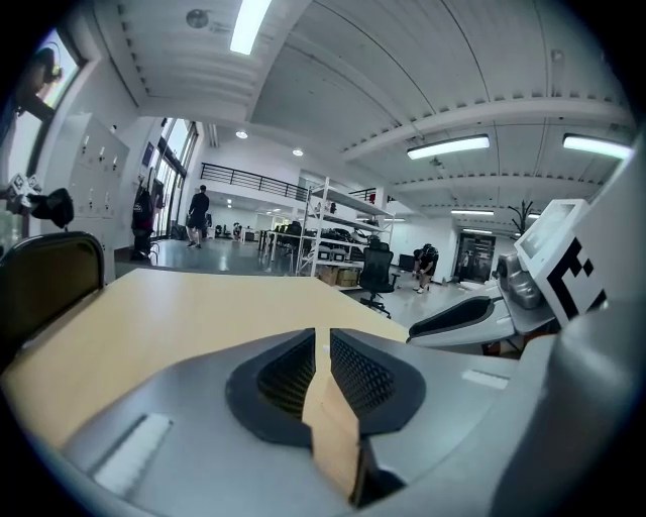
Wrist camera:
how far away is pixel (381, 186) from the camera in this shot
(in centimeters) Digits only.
355.1
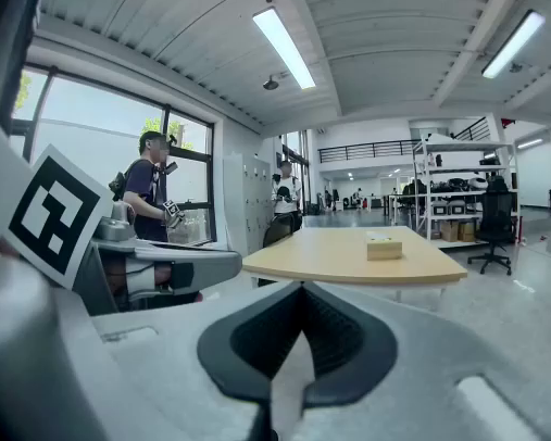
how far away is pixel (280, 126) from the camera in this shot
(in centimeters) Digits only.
321.1
